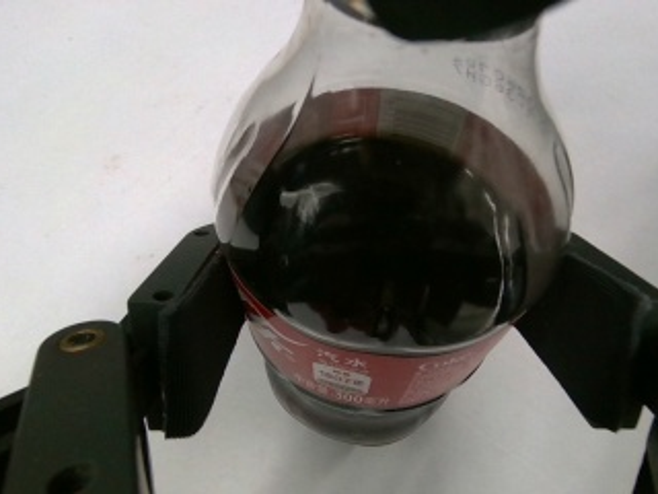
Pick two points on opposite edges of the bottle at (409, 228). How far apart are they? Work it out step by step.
Physical span ≈ 6.6 cm
Endpoints: (216, 206), (563, 246)
Apparent span = √((563 − 216)² + (246 − 206)²) = 349 px
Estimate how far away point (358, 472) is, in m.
0.167
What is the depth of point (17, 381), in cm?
17.9
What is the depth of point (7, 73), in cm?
27.3
